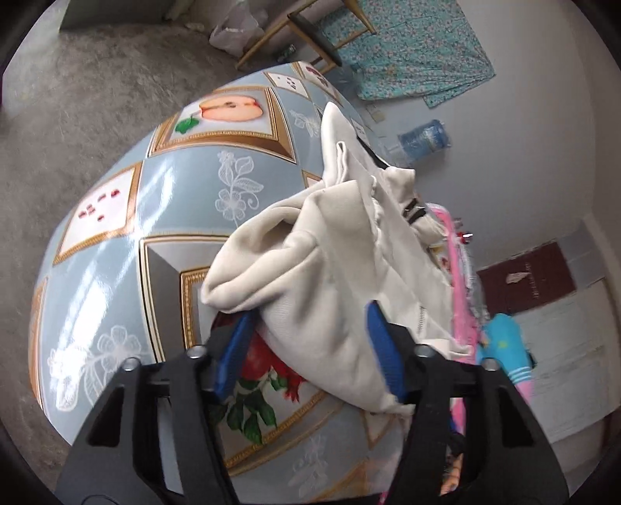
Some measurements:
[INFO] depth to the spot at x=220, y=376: 6.6 cm
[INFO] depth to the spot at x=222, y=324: 11.0 cm
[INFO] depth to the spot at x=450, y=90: 135.8 cm
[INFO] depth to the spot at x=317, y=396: 13.9 cm
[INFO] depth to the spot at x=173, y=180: 12.4 cm
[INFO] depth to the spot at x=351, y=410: 15.9 cm
